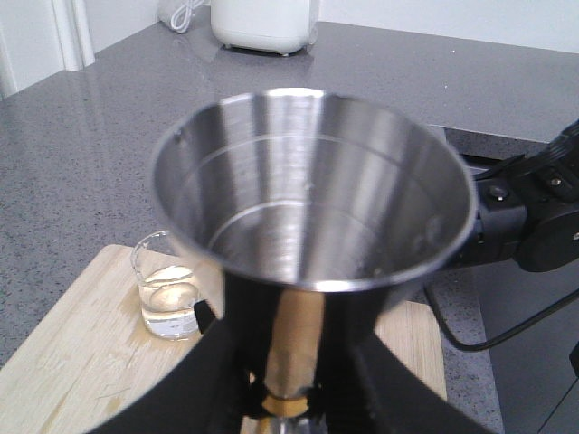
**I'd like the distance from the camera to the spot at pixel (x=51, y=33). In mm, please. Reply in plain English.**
Relative to the camera, the spot at pixel (x=51, y=33) sits at a depth of 718 mm.

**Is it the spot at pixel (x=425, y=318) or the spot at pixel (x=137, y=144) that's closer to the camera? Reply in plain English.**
The spot at pixel (x=425, y=318) and the spot at pixel (x=137, y=144) differ in depth, and the closer of them is the spot at pixel (x=425, y=318).

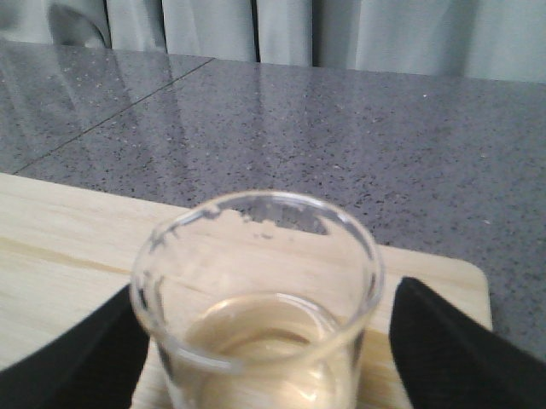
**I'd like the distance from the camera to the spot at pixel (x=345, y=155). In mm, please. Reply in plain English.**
Relative to the camera, the spot at pixel (x=345, y=155) sits at a depth of 291 mm.

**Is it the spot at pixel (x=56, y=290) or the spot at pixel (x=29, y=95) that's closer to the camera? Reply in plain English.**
The spot at pixel (x=56, y=290) and the spot at pixel (x=29, y=95) differ in depth, and the closer of them is the spot at pixel (x=56, y=290).

